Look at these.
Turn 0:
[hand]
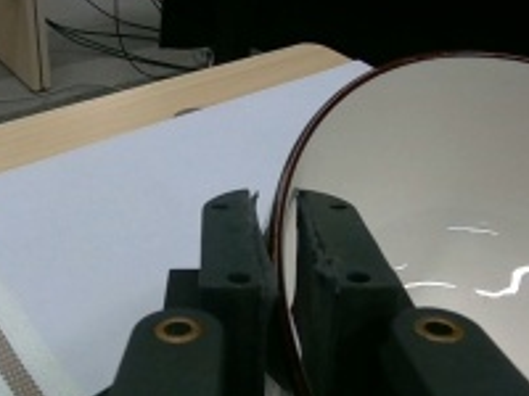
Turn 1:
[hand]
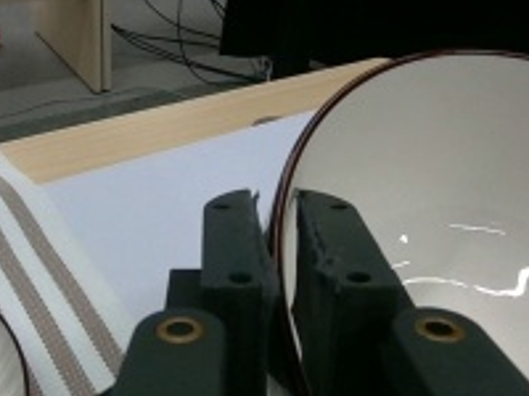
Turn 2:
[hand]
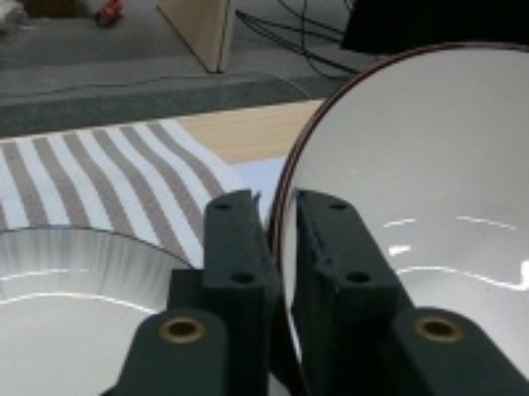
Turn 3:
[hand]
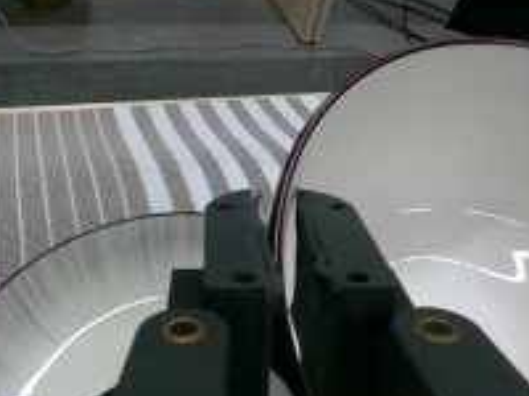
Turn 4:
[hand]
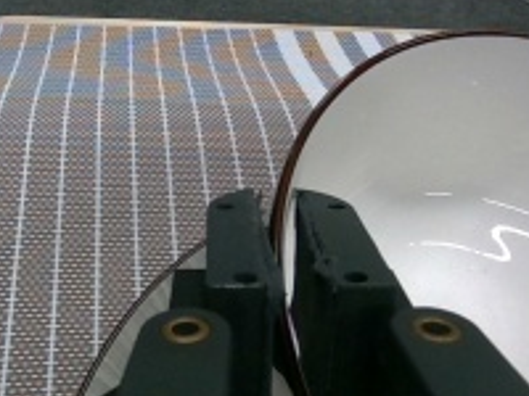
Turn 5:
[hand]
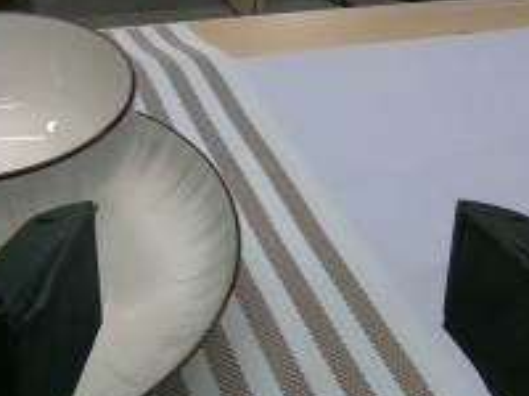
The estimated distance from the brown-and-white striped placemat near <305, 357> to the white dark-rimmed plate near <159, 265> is 7.2 cm.
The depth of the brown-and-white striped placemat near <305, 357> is 23.2 cm.
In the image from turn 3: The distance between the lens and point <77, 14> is 173.5 cm.
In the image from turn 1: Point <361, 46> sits 161.6 cm from the camera.
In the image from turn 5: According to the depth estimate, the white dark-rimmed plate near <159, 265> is 24.6 cm from the camera.
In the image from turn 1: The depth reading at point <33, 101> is 176.8 cm.
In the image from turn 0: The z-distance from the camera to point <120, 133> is 50.2 cm.
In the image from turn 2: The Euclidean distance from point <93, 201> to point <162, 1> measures 197.5 cm.
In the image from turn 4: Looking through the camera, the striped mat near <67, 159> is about 20.8 cm away.
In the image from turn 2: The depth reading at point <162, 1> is 215.6 cm.
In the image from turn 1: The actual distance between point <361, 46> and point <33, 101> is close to 101.6 cm.
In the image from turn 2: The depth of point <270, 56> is 206.2 cm.
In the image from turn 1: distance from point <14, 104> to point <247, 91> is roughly 137.8 cm
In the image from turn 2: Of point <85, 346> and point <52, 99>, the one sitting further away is point <52, 99>.
